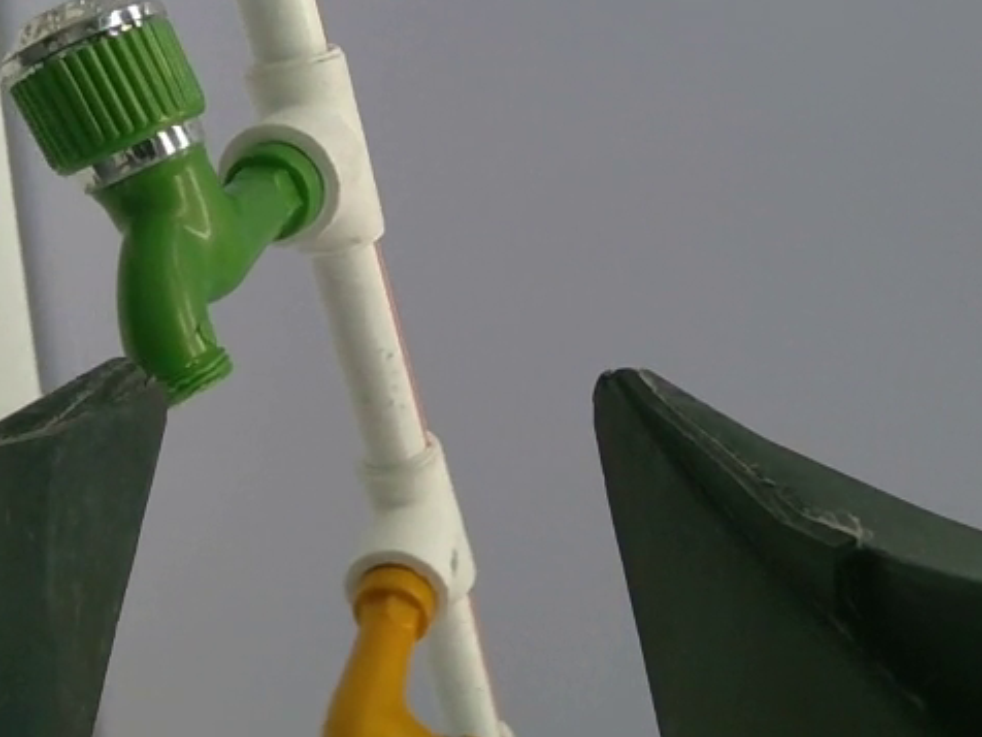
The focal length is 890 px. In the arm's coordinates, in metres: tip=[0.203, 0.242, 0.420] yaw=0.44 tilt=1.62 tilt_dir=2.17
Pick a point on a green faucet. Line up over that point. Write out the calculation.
Green faucet: pixel (97, 77)
Spot straight below the gripper: left of the picture
Error right in the picture: about -0.038 m, after correcting for the viewing angle (in raw pixels, the point is right of the landing spot)
Error up in the picture: about 0.056 m
Picture right, in the arm's axes = (cos(yaw), sin(yaw)) = (cos(0.44), sin(0.44)) = (0.905, 0.426)
Picture up, in the arm's axes = (-sin(yaw), cos(yaw)) = (-0.426, 0.905)
Move = error right * picture right + error up * picture up = -0.038 * (0.905, 0.426) + 0.056 * (-0.426, 0.905) = (-0.058, 0.034) m
New position = tip + move = (0.203, 0.242) + (-0.058, 0.034) = (0.145, 0.276) m
Length of the move = sqrt((-0.058)^2 + 0.034^2) = 0.067 m
Lined up before moving (within 0.02 m)? 0.067 >= 0.02, so no
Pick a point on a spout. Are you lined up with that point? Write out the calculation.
Spout: pixel (407, 614)
Spot straight below the gripper: left of the picture
Error right in the picture: about 0.161 m
Error up in the picture: about 0.042 m
Picture right, in the arm's axes = (cos(yaw), sin(yaw)) = (cos(0.44), sin(0.44)) = (0.905, 0.426)
Picture up, in the arm's axes = (-sin(yaw), cos(yaw)) = (-0.426, 0.905)
Move = error right * picture right + error up * picture up = 0.161 * (0.905, 0.426) + 0.042 * (-0.426, 0.905) = (0.128, 0.107) m
New position = tip + move = (0.203, 0.242) + (0.128, 0.107) = (0.331, 0.349) m
Length of the move = sqrt(0.128^2 + 0.107^2) = 0.167 m
Lined up (within 0.02 m)? 0.167 >= 0.02, so no
